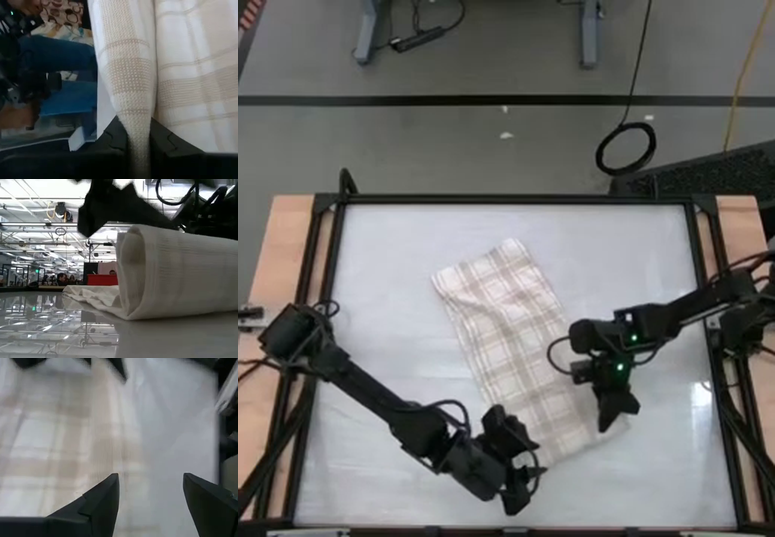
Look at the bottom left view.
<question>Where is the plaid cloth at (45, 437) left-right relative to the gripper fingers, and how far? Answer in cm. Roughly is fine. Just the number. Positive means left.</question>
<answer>11</answer>
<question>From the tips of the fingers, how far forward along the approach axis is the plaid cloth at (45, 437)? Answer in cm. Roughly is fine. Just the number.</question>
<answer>9</answer>
